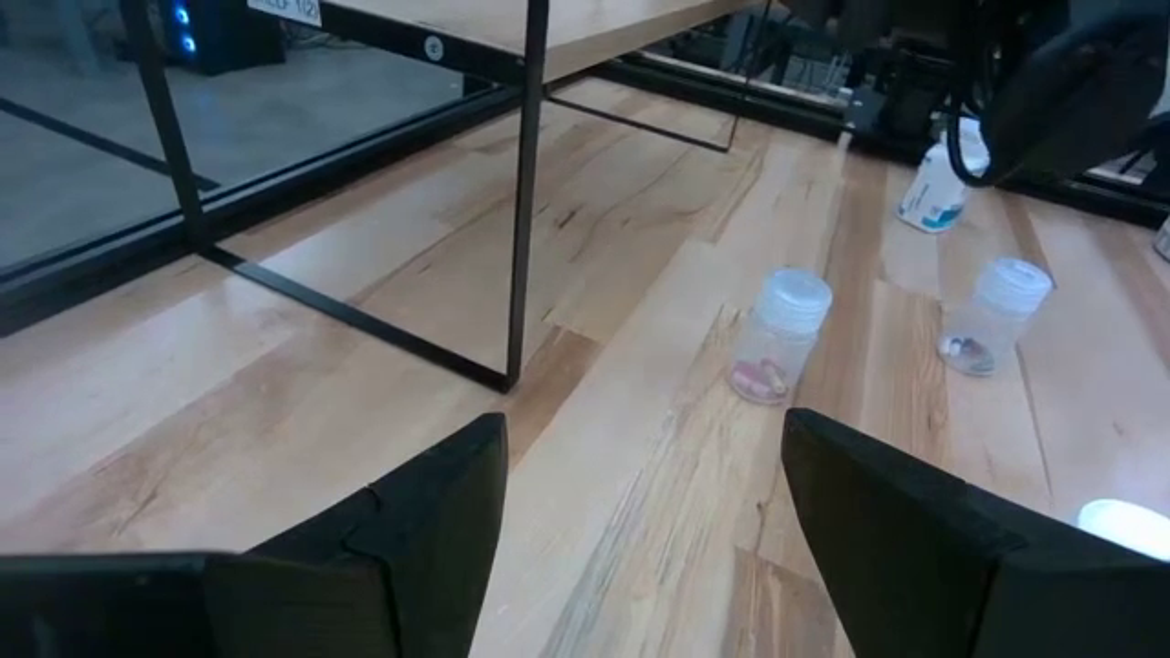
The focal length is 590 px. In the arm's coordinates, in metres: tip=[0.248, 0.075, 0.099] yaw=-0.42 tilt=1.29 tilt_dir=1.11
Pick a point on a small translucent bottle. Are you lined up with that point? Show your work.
Small translucent bottle: at (777, 339)
Going straight down, the gripper lands: below the picture
Error right in the picture ≈ 0.088 m
Error up in the picture ≈ 0.144 m
Picture right, in the arm's axes = (cos(yaw), sin(yaw)) = (cos(-0.42), sin(-0.42)) = (0.913, -0.408)
Picture up, in the arm's axes = (-sin(yaw), cos(yaw)) = (0.408, 0.913)
Move = error right × picture right + error up × picture up = 0.088 × (0.913, -0.408) + 0.144 × (0.408, 0.913) = (0.139, 0.096) m
Target = tip + move = (0.248, 0.075) + (0.139, 0.096) = (0.387, 0.171) m
Length of the move = √(0.139² + 0.096²) = 0.169 m
Lined up (within 0.02 m)? 0.169 ≥ 0.02, so no
